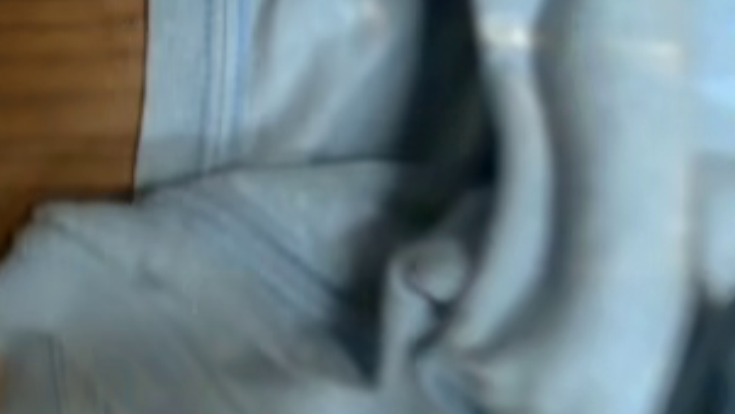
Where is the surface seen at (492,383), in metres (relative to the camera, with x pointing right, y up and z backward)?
(0.022, -0.032, -0.145)

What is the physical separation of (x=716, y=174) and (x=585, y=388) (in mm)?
84

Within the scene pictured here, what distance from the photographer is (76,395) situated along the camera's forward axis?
0.161 meters

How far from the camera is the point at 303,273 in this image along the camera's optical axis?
16.9 centimetres

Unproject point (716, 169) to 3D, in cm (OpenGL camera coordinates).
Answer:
(8.2, 0.9, -20.0)

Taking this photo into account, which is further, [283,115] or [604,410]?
[283,115]

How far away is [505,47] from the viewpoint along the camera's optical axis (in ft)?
0.462

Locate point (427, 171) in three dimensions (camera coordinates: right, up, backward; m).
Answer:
(0.012, 0.007, -0.172)

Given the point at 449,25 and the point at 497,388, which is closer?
the point at 497,388

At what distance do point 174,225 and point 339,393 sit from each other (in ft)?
0.167

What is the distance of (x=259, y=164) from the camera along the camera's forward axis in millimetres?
171

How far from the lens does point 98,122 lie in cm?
16.7

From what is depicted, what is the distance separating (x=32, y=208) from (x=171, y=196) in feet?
0.108

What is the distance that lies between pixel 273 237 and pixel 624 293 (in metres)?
0.069

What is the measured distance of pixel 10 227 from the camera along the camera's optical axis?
0.550ft

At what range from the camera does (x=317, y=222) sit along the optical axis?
16.7cm

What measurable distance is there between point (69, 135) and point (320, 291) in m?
0.064

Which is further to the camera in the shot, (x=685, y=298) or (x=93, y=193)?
(x=93, y=193)

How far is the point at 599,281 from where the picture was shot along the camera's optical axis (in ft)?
0.450

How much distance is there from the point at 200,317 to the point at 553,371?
72mm

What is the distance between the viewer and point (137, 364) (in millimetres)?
163
